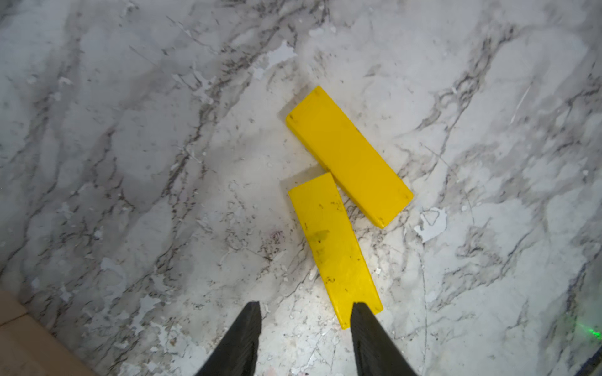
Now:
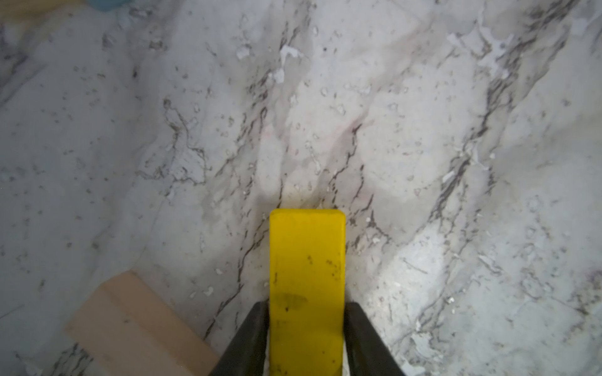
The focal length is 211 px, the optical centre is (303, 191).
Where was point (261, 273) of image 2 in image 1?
[41, 230]
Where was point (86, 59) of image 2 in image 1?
out of view
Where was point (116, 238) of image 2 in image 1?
out of view
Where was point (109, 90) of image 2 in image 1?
out of view
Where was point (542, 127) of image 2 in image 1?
[236, 135]
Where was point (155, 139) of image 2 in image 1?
out of view
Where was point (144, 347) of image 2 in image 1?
out of view
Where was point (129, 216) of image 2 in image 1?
out of view
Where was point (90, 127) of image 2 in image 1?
out of view
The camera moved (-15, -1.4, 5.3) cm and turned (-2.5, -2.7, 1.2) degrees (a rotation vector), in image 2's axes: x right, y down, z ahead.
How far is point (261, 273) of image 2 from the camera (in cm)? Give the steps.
In image 1: (41, 230)
Lens distortion: small
With the camera's turn undone = (41, 230) rotated by (2.5, 2.7, -1.2) degrees = (67, 224)
Parallax in x = 67 - 261 = -194 px
Pixels from centre = 67 - 303 = -236 px
Depth = (focal length × move right - pixels from centre × move ahead) / parallax = (211 × (-15) - (-236) × 5.3) / (-194) = (-3165 - (-1250.8)) / (-194) = -1914.2 / (-194) = 9.9 cm
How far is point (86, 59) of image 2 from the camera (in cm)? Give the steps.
In image 1: out of view, so can't triangulate
Depth by eye ≈ 9.4 cm
